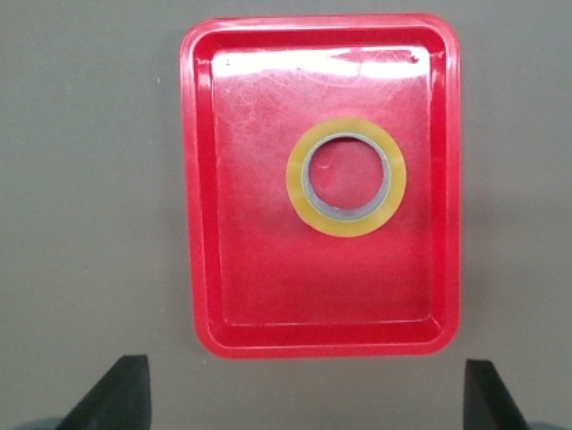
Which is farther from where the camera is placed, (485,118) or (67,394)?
(67,394)

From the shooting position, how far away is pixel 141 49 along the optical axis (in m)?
0.541

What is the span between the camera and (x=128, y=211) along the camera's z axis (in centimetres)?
57.3

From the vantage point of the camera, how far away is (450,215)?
513mm

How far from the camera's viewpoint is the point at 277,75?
529mm

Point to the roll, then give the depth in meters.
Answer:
(346, 179), 0.541 meters

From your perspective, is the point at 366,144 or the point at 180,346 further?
the point at 180,346

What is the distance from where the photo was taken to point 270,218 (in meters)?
0.556

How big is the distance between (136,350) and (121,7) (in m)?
0.353

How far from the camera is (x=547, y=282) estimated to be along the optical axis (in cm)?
53.8

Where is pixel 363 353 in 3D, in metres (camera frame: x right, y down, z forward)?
(0.079, 0.137, 0.542)

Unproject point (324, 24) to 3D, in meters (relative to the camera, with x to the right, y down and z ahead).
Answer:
(0.036, -0.178, 0.490)

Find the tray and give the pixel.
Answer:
[216, 315]

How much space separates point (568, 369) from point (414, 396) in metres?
0.167

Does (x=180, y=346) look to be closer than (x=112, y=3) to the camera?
No

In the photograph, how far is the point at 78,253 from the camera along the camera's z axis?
0.587 meters

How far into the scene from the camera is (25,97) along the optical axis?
0.563 m

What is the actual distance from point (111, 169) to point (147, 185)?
0.040 metres

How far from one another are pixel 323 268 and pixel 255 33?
243 mm
